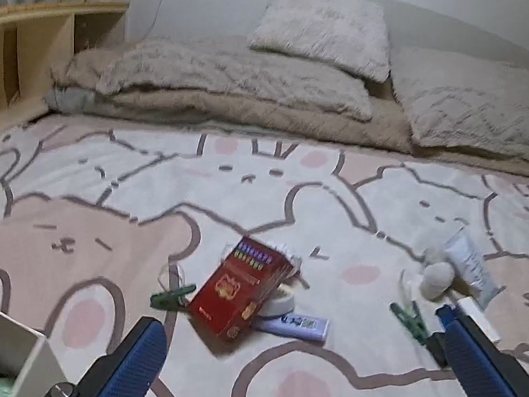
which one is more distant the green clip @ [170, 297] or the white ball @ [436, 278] The white ball is more distant.
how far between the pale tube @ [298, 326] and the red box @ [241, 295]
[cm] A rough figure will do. approx 6 centimetres
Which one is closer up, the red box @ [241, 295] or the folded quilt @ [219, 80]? The red box.
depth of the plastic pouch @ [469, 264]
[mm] Depth: 352 millimetres.
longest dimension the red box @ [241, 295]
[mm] It's about 89 millimetres long.
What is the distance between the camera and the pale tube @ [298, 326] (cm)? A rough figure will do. 28 centimetres or so.
